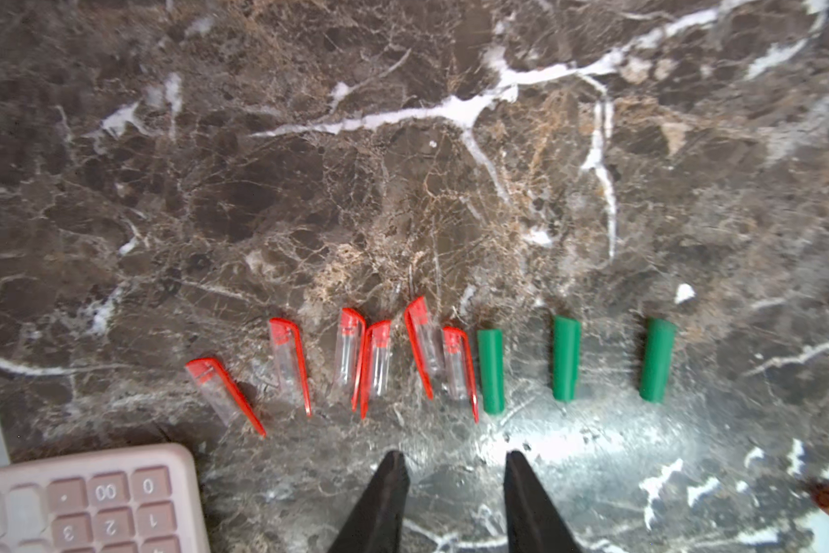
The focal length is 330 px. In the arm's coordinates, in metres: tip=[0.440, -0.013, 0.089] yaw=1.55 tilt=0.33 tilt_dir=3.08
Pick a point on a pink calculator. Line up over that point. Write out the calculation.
Pink calculator: at (94, 512)
Where the gripper would land: (447, 364)
Offset right in the image ≈ -0.180 m
Offset up in the image ≈ -0.068 m
Image right, in the arm's axes = (cos(yaw), sin(yaw)) = (cos(1.55), sin(1.55)) = (0.021, 1.000)
Image up, in the arm's axes = (-sin(yaw), cos(yaw)) = (-1.000, 0.021)
Move = offset right * image right + offset up * image up = -0.180 * (0.021, 1.000) + (-0.068) * (-1.000, 0.021) = (0.064, -0.181) m
Target = tip + move = (0.440, -0.013) + (0.064, -0.181) = (0.504, -0.194) m
Length of the move = sqrt(0.064^2 + (-0.181)^2) = 0.192 m
Lined up before the move (within 0.02 m)? 0.192 >= 0.02, so no
